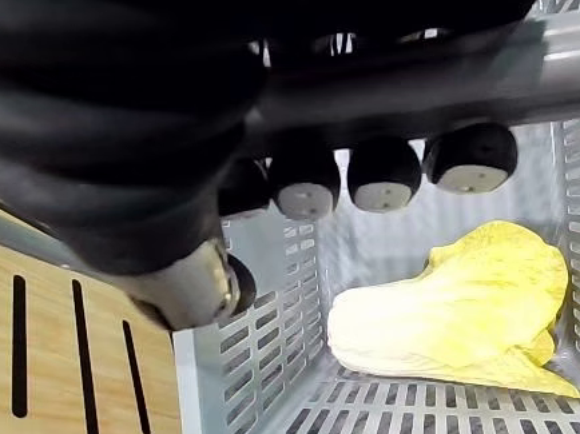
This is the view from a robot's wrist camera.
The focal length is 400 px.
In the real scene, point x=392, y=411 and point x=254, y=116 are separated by 0.26 m, point to point.
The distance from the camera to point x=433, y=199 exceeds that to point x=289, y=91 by 0.27 m.
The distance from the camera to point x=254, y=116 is 0.09 m.
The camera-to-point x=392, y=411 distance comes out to 0.28 m.
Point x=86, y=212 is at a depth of 0.06 m.
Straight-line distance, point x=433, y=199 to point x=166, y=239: 0.33 m.
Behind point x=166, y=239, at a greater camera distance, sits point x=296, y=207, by 0.03 m.
